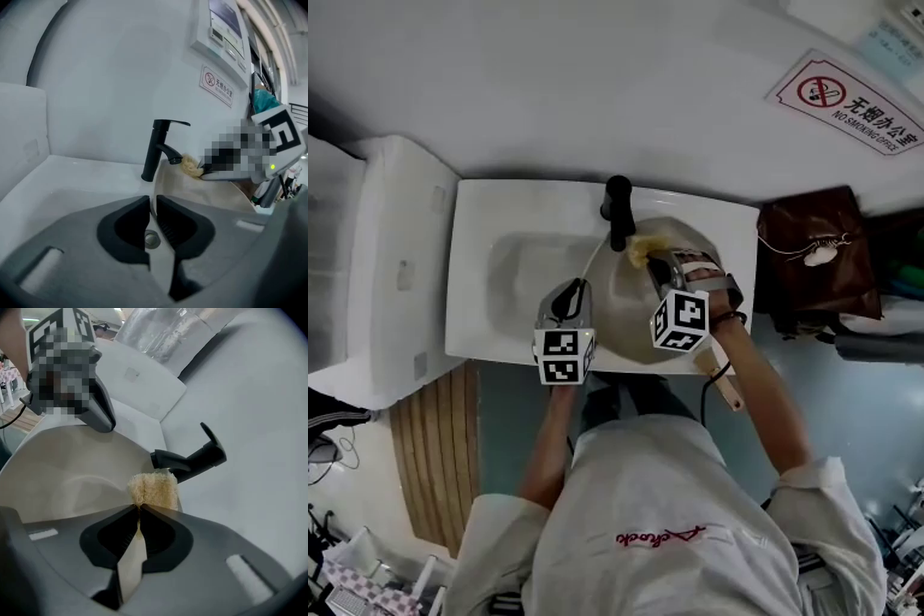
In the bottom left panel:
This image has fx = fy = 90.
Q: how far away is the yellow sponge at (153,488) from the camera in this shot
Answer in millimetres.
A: 111 mm
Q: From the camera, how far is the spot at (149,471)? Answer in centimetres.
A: 18.0 cm
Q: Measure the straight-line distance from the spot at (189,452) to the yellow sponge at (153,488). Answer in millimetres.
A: 227 mm
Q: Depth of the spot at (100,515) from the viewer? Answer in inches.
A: 2.8 in
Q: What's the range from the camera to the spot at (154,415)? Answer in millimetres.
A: 469 mm
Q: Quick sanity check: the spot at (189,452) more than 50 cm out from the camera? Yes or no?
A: No
